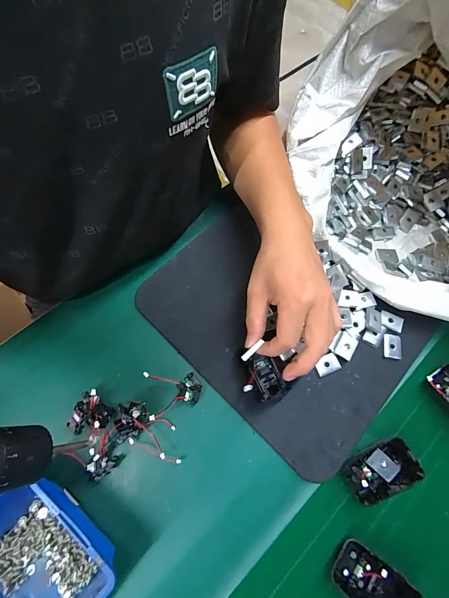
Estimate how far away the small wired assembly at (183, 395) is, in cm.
32.6
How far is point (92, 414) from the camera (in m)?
0.298
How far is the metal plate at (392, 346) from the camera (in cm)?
35.6
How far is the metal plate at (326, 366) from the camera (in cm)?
34.2
